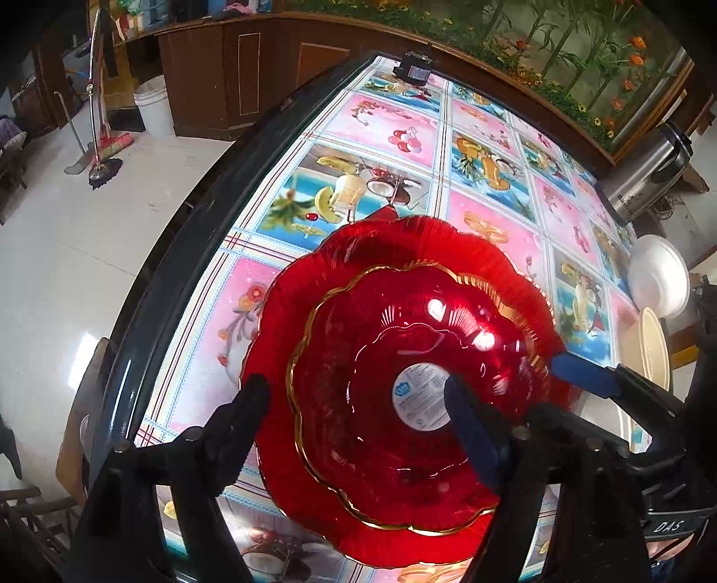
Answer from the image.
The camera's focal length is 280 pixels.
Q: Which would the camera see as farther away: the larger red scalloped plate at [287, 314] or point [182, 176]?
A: point [182, 176]
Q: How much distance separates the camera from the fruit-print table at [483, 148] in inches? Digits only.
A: 12.6
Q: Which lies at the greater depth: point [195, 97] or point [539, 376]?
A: point [195, 97]
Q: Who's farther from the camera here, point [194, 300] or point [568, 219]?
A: point [568, 219]
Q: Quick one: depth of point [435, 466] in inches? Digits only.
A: 5.9
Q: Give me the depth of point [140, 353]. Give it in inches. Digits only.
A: 5.4
